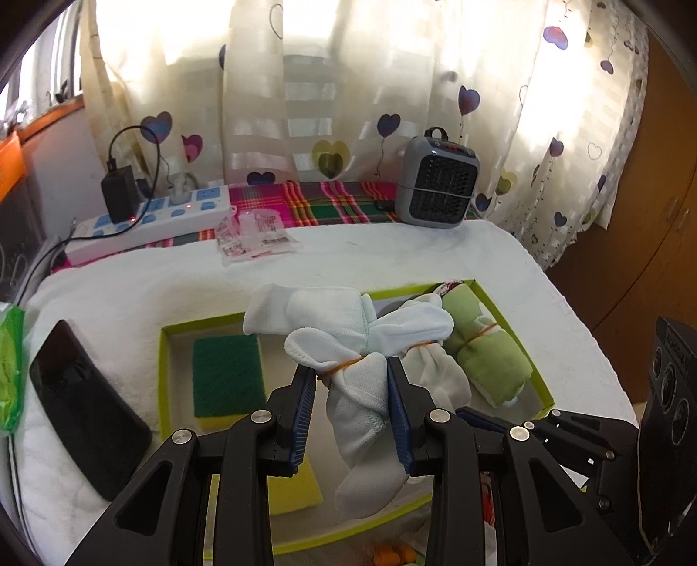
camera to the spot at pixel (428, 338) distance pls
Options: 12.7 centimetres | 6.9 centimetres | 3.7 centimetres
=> 12.7 centimetres
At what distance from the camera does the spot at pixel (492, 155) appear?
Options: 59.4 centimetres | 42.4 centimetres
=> 42.4 centimetres
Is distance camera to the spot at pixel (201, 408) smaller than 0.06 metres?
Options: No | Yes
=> No
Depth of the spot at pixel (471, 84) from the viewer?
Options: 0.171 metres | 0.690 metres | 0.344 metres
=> 0.344 metres
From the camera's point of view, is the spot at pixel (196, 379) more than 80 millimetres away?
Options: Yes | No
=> Yes
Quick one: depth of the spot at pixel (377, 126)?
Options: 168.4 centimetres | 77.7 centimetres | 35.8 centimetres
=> 35.8 centimetres
